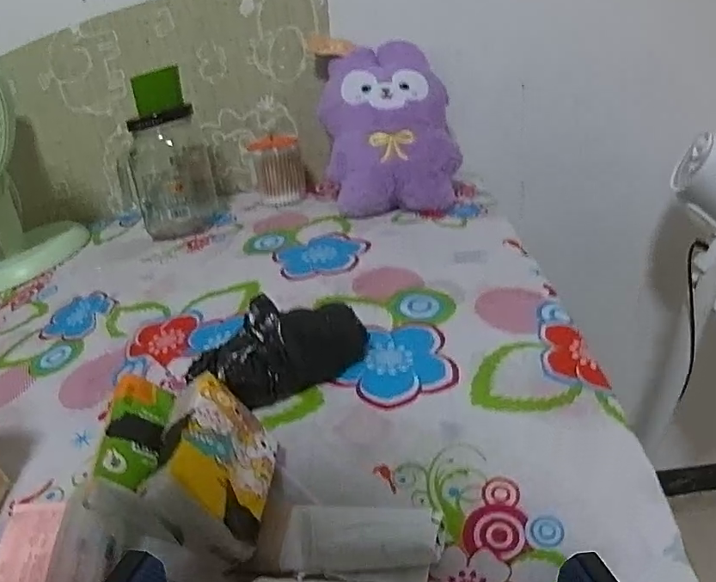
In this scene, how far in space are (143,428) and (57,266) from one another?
1.460 ft

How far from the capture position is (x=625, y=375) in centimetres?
81.8

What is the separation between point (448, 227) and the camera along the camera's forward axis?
1.641 feet

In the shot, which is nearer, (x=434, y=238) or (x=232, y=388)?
(x=232, y=388)

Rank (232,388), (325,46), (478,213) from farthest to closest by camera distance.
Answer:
(325,46) > (478,213) > (232,388)

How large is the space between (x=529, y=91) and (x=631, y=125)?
153mm

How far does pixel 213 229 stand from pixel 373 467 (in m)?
0.394

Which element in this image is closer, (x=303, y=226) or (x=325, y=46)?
(x=303, y=226)

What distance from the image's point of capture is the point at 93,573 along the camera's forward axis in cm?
17.5

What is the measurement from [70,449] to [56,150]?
540mm

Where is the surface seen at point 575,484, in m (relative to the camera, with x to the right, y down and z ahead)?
(0.101, 0.085, 0.217)

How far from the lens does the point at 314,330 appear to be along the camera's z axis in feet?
0.969

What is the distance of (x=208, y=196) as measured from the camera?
1.858 ft

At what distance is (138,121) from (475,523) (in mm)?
493

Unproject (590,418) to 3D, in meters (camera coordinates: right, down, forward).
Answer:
(0.123, 0.062, 0.255)

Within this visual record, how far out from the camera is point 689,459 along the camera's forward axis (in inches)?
37.23

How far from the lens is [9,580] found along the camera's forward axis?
178 mm

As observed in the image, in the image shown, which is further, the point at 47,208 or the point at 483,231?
the point at 47,208

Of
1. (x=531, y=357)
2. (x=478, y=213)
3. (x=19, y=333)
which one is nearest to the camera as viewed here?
(x=531, y=357)

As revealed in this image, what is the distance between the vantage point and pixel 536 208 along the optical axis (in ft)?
2.280

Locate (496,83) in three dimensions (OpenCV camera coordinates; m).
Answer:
(0.169, -0.269, 0.622)

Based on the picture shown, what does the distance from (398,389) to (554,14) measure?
55.0 cm

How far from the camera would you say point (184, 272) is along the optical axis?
47.3 cm
